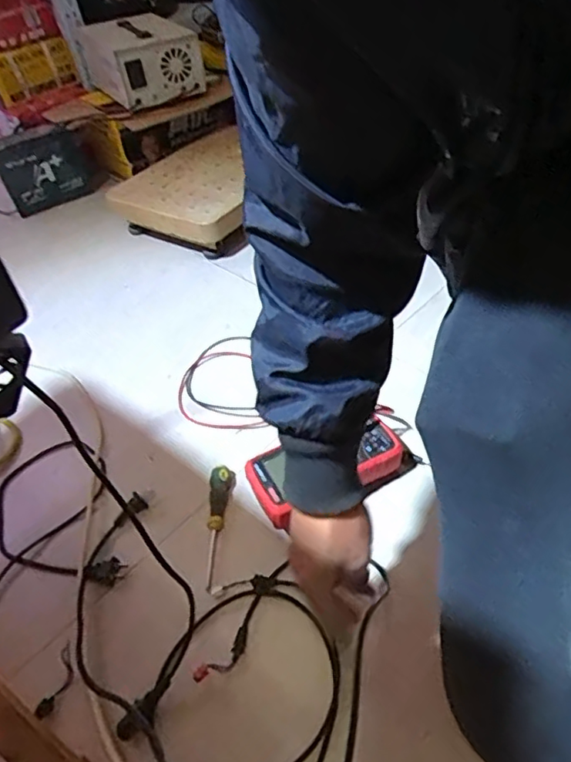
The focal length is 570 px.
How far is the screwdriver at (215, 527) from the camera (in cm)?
69.2
